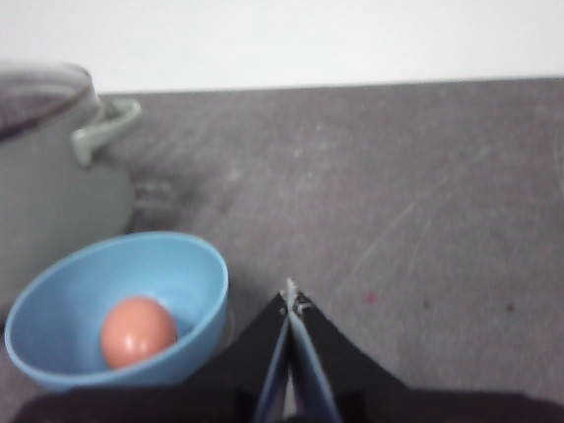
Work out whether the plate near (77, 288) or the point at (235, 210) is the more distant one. the point at (235, 210)
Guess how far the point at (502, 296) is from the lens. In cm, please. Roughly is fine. 30 cm
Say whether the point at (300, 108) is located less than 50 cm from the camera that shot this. no
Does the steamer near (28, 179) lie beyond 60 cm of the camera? no
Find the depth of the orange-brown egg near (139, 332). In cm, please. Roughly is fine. 25 cm
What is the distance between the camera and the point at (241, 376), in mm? 83 mm
